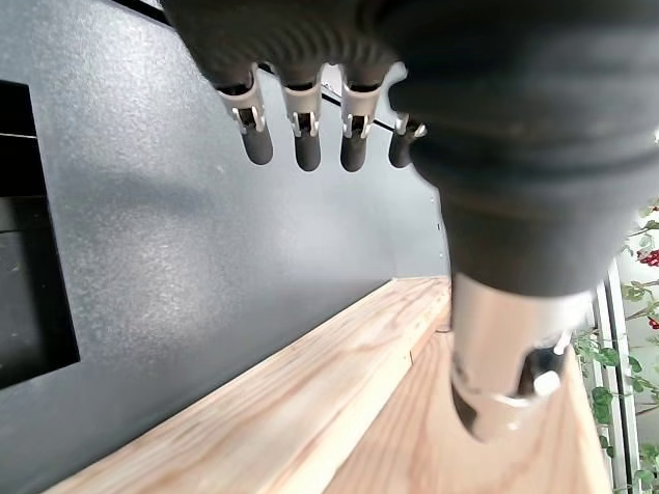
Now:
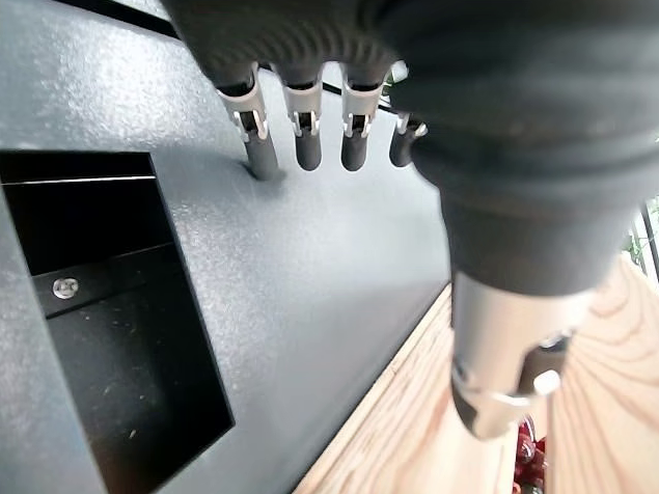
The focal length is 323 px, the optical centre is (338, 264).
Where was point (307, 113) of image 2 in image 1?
on the gripper
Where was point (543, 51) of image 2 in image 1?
on the gripper
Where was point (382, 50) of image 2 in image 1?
on the gripper
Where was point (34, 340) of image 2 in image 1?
out of view
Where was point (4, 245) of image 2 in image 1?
out of view
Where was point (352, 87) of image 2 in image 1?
on the gripper
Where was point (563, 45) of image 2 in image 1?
on the gripper
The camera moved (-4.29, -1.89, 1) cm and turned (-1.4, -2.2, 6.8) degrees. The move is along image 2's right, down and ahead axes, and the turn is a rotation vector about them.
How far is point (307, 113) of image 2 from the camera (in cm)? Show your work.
Match in image 1: it moves with the camera, so can't triangulate
Depth ≈ 13.5 cm
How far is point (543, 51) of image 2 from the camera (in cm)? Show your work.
Match in image 1: it moves with the camera, so can't triangulate
Depth ≈ 4.1 cm
